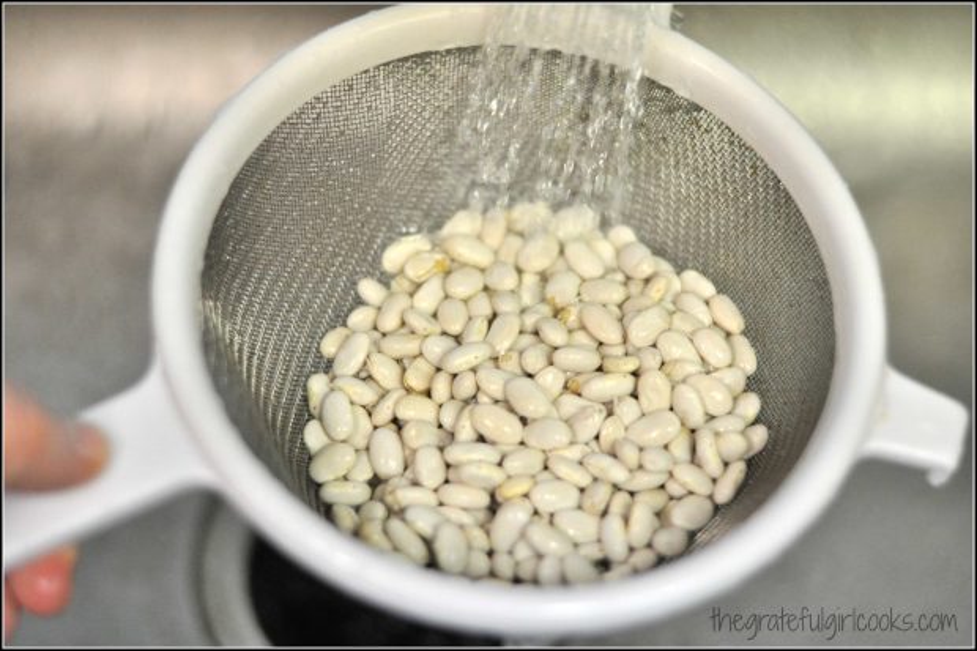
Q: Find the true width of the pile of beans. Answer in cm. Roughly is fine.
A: Best guess: 9 cm.
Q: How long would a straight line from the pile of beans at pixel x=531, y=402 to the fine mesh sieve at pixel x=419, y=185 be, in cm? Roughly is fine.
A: 6 cm or so.
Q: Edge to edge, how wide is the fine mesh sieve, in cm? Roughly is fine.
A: 13 cm or so.
